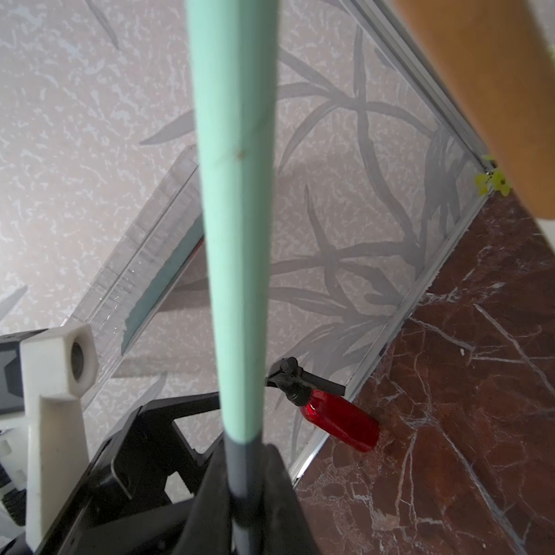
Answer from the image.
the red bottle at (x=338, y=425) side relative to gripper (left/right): right
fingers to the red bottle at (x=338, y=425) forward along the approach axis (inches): 8.4
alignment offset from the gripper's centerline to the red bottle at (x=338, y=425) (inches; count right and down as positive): [4.6, 9.5]
